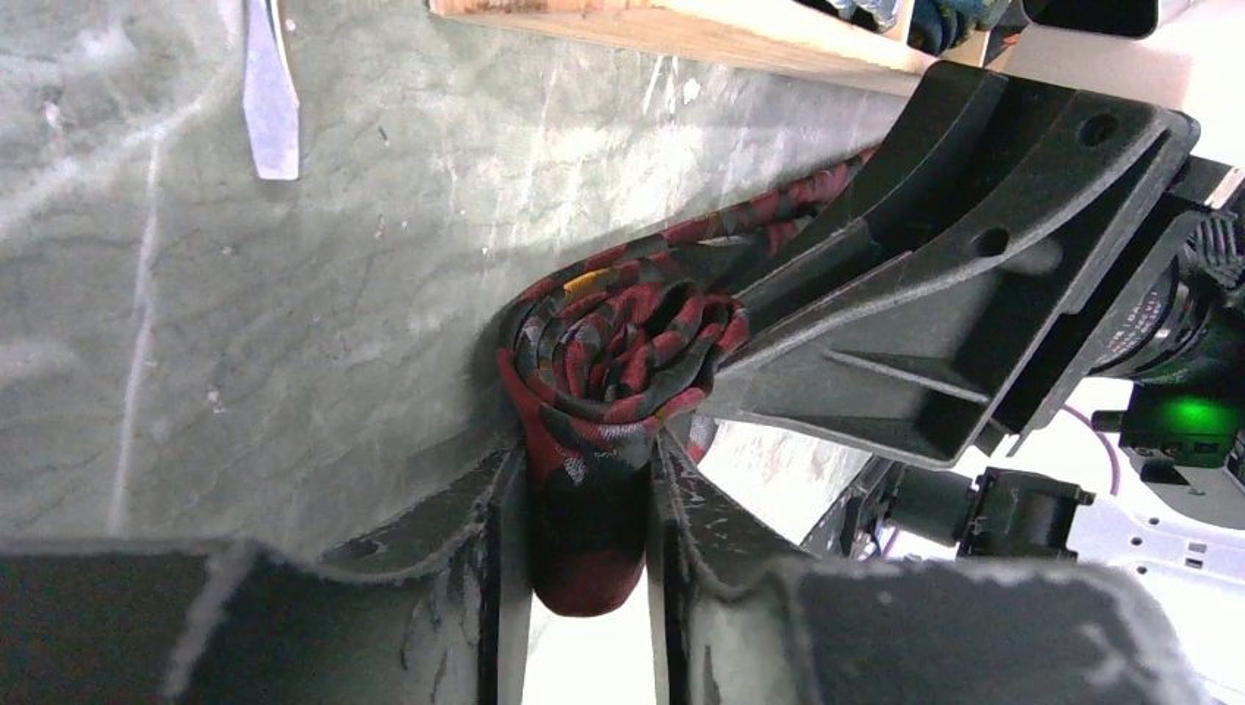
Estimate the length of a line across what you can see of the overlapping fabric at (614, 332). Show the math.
True size ≈ 4.7 cm
Edge pixels: (530, 287), (712, 385)
Size in pixels = √((712 − 530)² + (385 − 287)²) = 207 px
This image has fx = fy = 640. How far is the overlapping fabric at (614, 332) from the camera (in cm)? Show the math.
Distance = focal length × true size ÷ size in pixels = 640 × 4.7 ÷ 207 = 14.5 cm
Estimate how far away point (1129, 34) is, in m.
0.16
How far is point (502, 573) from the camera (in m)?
0.07
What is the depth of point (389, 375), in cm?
12.3
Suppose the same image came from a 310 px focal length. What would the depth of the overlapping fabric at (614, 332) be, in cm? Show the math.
Distance = focal length × true size ÷ size in pixels = 310 × 4.7 ÷ 207 = 7.0 cm
